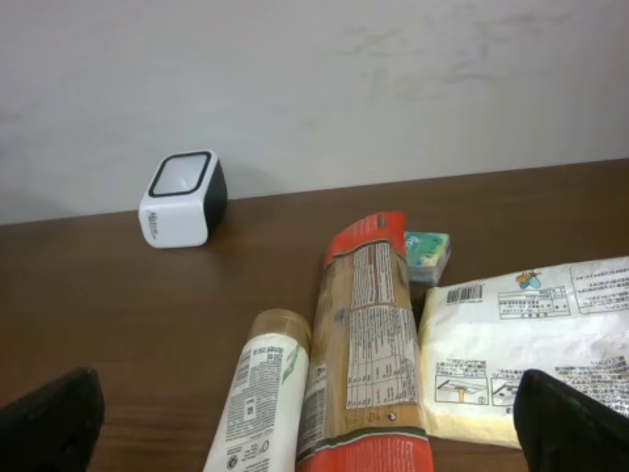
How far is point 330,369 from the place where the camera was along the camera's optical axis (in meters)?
0.278

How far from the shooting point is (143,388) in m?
0.343

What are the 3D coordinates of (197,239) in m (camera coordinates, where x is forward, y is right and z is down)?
(0.540, -0.150, 0.004)

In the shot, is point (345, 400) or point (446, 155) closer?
point (345, 400)

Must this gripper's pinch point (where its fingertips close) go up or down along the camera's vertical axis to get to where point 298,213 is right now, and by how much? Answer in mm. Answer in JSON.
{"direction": "up", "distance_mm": 66}

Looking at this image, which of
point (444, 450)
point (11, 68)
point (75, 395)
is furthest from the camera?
point (11, 68)

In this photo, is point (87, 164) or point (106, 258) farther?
point (87, 164)

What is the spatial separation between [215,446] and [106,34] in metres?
0.543

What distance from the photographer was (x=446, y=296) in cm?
31.7

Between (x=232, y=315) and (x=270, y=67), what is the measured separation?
33.0 centimetres

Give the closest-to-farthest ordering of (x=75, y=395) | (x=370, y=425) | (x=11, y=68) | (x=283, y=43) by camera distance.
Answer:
(x=75, y=395) < (x=370, y=425) < (x=283, y=43) < (x=11, y=68)

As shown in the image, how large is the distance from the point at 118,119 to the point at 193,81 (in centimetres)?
13.6

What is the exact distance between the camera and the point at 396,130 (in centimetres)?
57.7

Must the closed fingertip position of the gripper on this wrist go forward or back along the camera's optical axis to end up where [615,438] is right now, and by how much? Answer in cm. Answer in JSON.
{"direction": "back", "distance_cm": 2.8}

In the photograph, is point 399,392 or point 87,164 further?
point 87,164

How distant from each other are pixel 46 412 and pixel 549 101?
0.609m

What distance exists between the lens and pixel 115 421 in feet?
1.041

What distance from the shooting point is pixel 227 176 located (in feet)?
2.111

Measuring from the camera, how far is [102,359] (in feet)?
1.251

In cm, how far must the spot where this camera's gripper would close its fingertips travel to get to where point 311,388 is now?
19.3

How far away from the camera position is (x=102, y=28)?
1.807 ft

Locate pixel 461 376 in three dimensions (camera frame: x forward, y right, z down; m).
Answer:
(0.265, 0.091, 0.087)

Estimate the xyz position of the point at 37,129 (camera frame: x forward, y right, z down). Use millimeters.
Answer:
(640, -426, -164)

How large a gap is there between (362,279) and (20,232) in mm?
628

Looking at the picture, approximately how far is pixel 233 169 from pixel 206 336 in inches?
12.42

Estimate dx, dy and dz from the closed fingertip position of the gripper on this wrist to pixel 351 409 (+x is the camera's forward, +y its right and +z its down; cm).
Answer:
(14.8, 2.3, 6.5)

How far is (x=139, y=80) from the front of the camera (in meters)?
0.582
